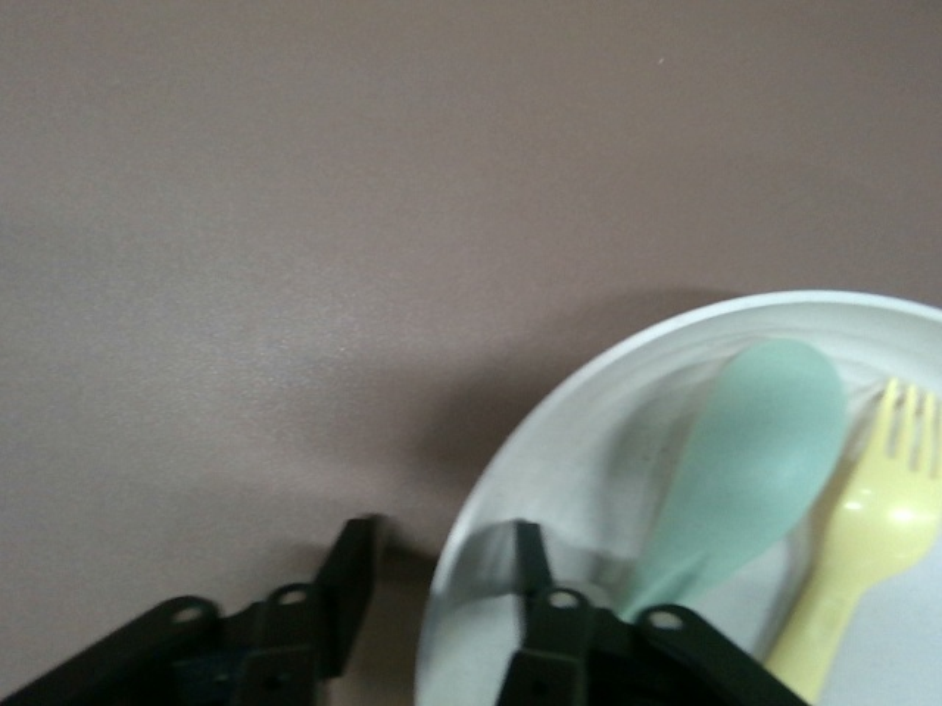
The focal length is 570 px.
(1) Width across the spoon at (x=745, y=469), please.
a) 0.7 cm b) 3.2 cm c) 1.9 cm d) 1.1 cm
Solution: b
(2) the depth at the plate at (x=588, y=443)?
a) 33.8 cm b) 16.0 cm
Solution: b
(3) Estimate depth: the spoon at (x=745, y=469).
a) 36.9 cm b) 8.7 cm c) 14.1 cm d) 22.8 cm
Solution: c
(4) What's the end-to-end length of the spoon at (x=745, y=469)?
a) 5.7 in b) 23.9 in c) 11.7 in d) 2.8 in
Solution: d
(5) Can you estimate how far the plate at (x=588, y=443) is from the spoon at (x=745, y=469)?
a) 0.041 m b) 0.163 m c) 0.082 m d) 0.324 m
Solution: a
